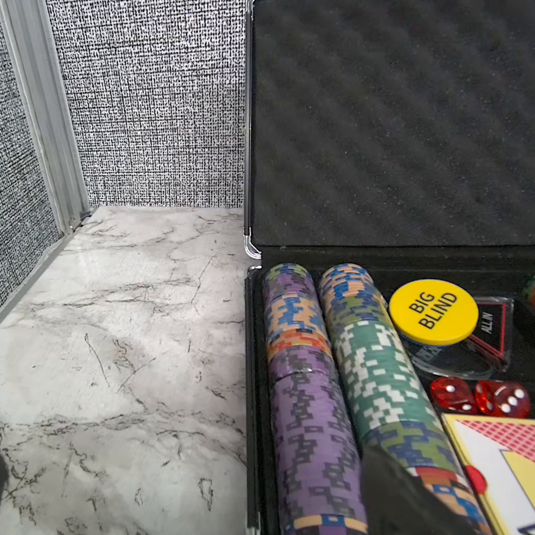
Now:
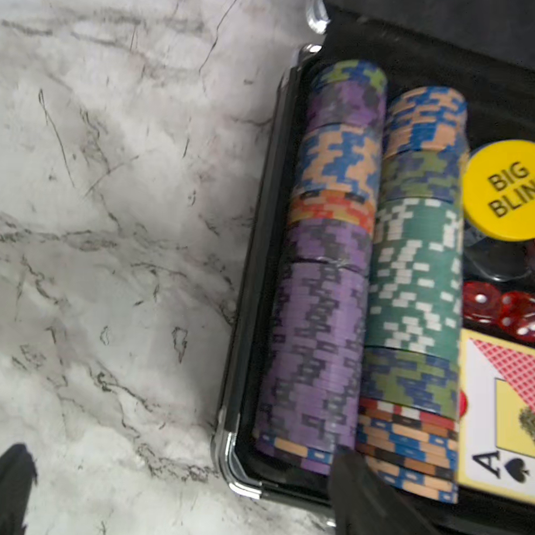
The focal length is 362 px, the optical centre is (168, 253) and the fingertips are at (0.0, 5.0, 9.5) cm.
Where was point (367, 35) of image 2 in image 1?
[288, 253]
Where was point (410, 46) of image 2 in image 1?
[317, 252]
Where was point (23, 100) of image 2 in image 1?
[74, 342]
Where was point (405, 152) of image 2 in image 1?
[335, 302]
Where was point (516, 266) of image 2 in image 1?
[479, 366]
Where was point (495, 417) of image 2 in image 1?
[521, 486]
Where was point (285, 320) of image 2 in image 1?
[279, 425]
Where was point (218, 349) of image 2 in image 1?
[241, 491]
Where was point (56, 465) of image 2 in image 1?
out of view
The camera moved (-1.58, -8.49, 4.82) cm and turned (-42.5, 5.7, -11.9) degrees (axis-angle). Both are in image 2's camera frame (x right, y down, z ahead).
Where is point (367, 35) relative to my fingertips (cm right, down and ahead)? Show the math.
Same point in image 1: (288, 253)
Lens distortion: small, but non-square pixels can throw off triangulation
Depth by eye ≈ 19.9 cm
Right of the camera ≈ 10.9 cm
Down from the camera ≈ -11.3 cm
From the fingertips = (right, down, depth) − fingertips = (10.9, -11.3, 19.9) − (0.0, 5.0, 9.5) = (10.9, -16.3, 10.4) cm
Between the fingers? no
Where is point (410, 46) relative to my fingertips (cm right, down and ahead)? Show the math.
Same point in image 1: (317, 252)
Lens distortion: small, but non-square pixels can throw off triangulation
Depth by eye ≈ 19.8 cm
Right of the camera ≈ 13.2 cm
Down from the camera ≈ -10.7 cm
From the fingertips = (right, down, depth) − fingertips = (13.2, -10.7, 19.8) − (0.0, 5.0, 9.5) = (13.2, -15.7, 10.3) cm
Between the fingers? no
